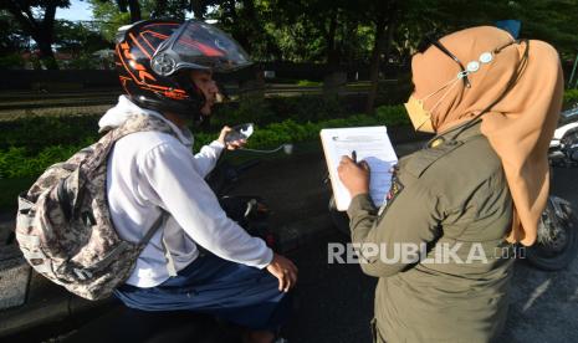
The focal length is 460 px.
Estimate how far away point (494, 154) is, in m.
0.89
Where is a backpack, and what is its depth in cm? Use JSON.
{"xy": [81, 220], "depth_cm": 101.7}
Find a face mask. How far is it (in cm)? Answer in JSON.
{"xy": [424, 113], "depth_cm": 101.9}
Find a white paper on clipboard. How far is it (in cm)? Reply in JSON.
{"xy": [364, 150], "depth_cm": 134.6}
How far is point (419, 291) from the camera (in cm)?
105.8
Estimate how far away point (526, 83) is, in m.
0.86
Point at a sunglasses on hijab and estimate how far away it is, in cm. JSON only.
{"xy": [436, 42], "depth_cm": 96.0}
